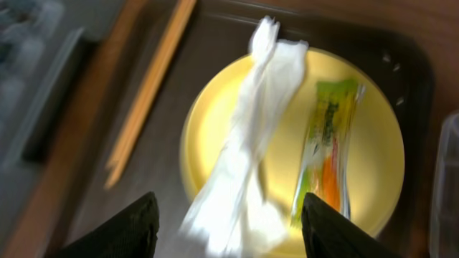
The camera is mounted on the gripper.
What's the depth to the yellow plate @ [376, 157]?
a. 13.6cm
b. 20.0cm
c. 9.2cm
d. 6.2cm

b. 20.0cm

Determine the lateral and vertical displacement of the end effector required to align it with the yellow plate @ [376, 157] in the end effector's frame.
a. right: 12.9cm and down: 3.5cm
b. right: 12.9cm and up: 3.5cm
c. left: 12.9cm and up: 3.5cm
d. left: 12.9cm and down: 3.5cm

a. right: 12.9cm and down: 3.5cm

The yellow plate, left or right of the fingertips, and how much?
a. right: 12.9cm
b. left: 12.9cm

a. right: 12.9cm

